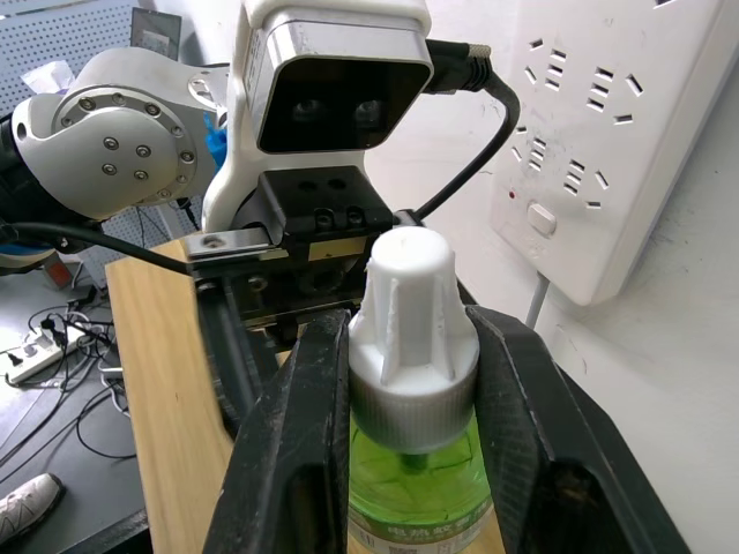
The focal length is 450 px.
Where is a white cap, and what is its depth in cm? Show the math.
Location: (413, 346)
Endpoints: (413, 227), (413, 453)
Size in the image = 453 - 227 = 226 px
True size ≈ 4.3 cm
Distance from the camera = focal length · true size / size in the image = 450 · 4.3 / 226 = 8.6 cm
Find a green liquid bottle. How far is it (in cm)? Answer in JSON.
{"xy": [413, 502], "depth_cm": 9.5}
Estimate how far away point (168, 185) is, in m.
0.21
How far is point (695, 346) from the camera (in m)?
0.21
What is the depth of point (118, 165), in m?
0.19
